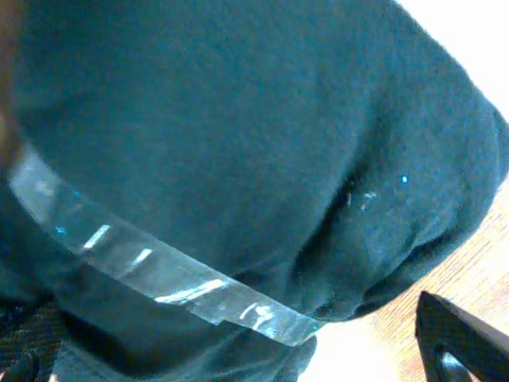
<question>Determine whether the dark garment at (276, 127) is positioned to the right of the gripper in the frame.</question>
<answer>yes</answer>
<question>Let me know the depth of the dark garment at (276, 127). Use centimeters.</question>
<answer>7.0</answer>
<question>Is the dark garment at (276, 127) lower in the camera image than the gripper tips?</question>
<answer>no</answer>
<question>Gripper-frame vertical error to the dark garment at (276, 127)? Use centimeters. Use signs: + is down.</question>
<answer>-5.3</answer>
